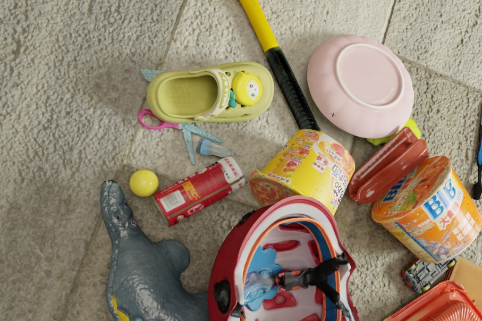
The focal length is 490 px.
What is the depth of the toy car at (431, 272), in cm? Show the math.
Edge pixels: (418, 293), (455, 258)
Real size parallel to the image plane: about 8.6 cm
Size in pixels = sqrt((455 - 418)^2 + (293 - 258)^2) = 51 px
Depth = focal length * real size / size in pixels = 490 * 8.6 / 51 = 82.6 cm
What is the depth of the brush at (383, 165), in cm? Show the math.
Edge pixels: (352, 200), (424, 139)
Real size parallel to the image plane: about 15.0 cm
Size in pixels = sqrt((424 - 352)^2 + (200 - 139)^2) = 94 px
Depth = focal length * real size / size in pixels = 490 * 15.0 / 94 = 78.2 cm
